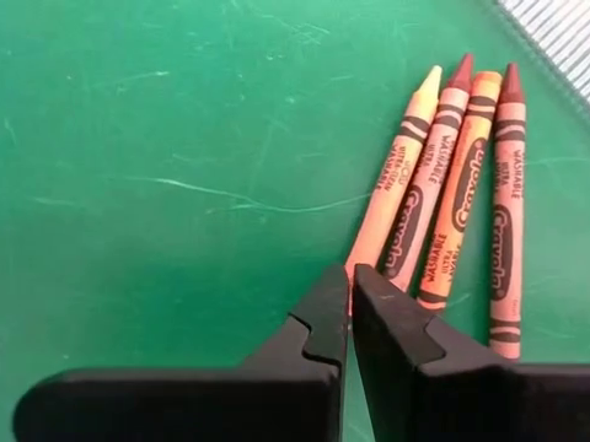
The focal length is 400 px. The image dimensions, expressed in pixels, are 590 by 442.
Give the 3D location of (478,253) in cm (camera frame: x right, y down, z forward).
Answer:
(5.8, 1.0, 12.3)

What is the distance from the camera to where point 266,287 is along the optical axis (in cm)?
12.2

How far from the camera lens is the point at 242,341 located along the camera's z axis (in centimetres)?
12.1

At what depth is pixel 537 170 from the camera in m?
0.12

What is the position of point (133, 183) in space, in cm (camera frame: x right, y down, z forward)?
(-4.8, -1.1, 12.1)

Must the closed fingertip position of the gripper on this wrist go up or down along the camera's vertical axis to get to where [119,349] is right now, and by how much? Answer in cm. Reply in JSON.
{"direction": "down", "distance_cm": 2.0}

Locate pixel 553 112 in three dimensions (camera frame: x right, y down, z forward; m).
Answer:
(0.084, -0.035, 0.123)

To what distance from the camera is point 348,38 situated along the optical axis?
123 mm

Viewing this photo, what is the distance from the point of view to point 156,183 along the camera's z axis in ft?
0.40

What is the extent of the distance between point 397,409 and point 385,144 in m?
0.08

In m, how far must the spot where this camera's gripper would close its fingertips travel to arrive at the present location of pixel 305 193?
0.03

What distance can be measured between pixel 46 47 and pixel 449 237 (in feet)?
0.43

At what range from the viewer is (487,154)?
123 millimetres

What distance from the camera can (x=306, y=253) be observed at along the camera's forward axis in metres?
0.12

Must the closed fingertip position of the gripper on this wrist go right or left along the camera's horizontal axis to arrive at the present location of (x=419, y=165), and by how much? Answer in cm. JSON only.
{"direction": "right", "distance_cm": 2.1}

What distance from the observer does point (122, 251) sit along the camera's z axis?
0.397 feet

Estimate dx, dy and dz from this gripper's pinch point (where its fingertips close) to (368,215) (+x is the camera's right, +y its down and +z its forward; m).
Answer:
(0.005, -0.019, 0.010)

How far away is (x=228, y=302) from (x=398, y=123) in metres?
0.08

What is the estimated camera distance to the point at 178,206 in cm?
12.1

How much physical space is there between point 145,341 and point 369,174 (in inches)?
3.30

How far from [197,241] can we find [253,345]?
0.117ft

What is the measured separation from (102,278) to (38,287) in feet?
0.06
